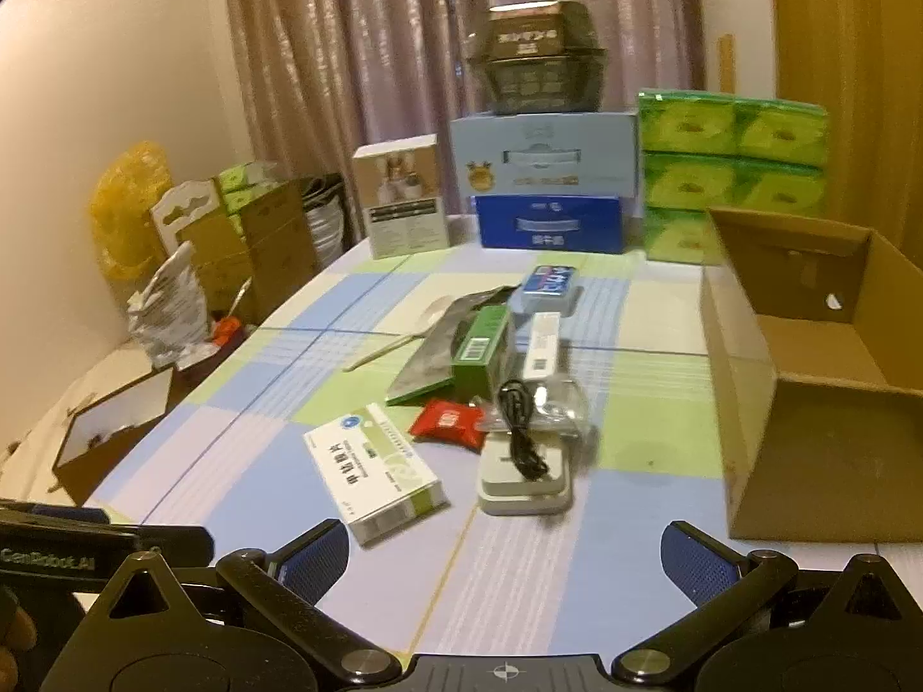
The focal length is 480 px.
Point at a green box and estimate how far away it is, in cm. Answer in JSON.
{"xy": [483, 358], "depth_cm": 38.4}
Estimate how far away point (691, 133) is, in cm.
51.2
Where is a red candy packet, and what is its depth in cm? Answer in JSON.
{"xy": [448, 421], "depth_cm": 38.1}
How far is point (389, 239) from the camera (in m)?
0.730
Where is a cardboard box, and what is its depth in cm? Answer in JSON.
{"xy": [865, 407], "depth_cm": 19.9}
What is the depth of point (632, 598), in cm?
26.2
